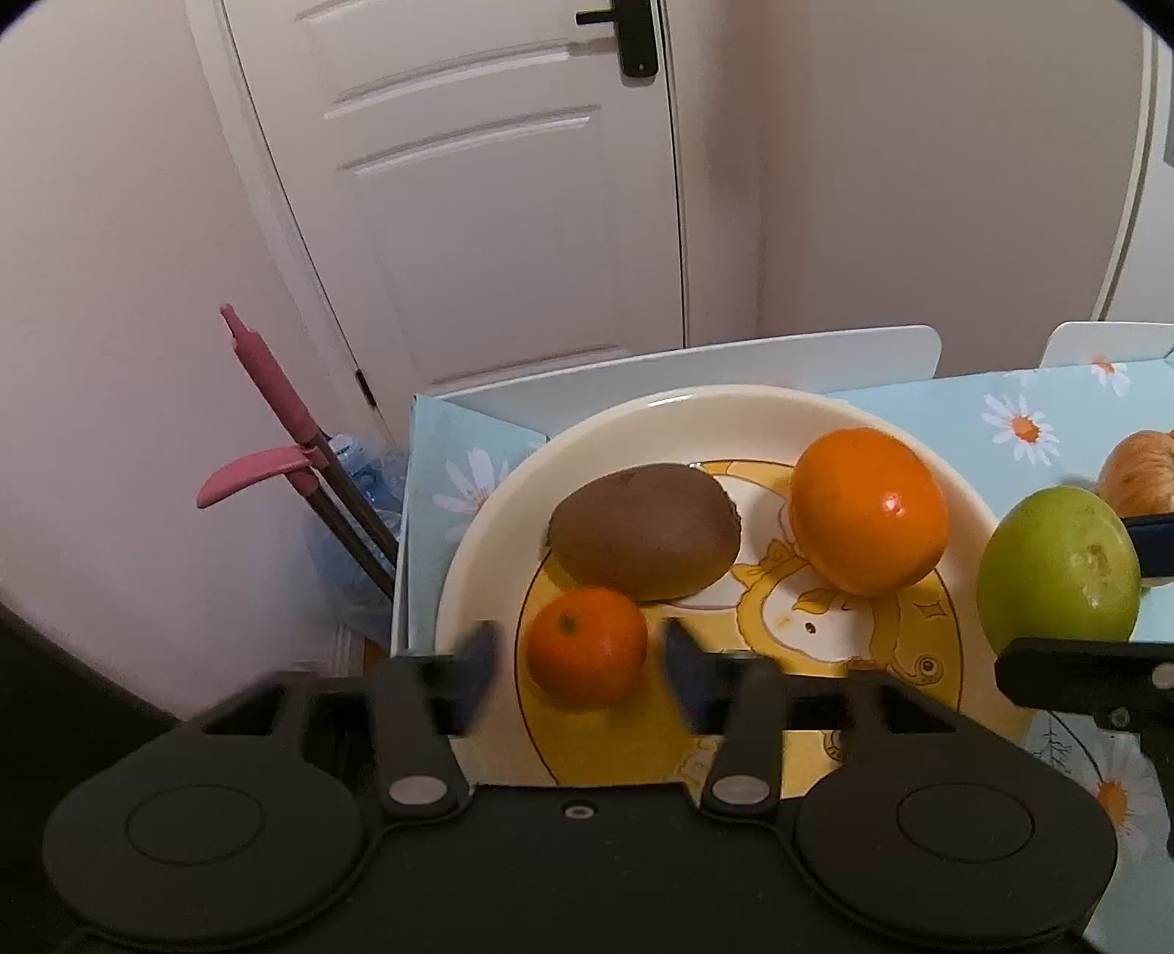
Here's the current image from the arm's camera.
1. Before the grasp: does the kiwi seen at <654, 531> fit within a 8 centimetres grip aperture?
Yes
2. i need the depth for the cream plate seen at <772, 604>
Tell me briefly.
Roughly 18.7 centimetres from the viewpoint.
